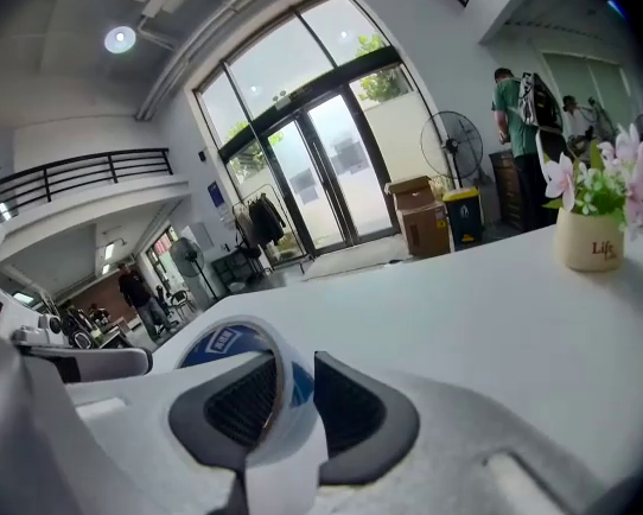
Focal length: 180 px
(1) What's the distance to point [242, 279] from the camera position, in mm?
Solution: 3466 mm
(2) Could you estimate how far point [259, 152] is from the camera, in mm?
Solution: 2803 mm
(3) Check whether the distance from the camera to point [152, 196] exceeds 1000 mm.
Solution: yes
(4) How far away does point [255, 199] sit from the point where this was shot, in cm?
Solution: 270.1 cm
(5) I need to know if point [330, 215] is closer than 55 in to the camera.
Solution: no
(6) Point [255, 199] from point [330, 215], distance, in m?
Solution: 1.243 m
